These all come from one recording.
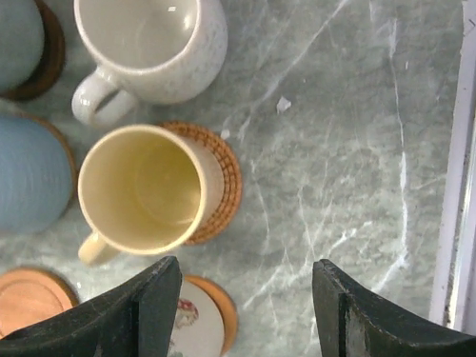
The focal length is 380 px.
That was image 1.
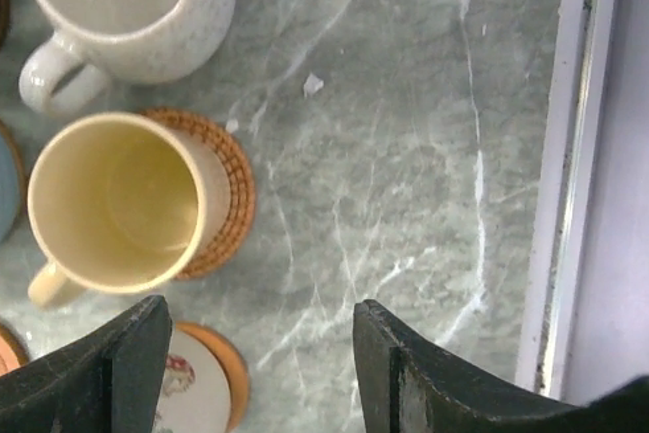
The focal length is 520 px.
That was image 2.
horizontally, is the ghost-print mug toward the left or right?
left
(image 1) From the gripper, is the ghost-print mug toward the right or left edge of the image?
left
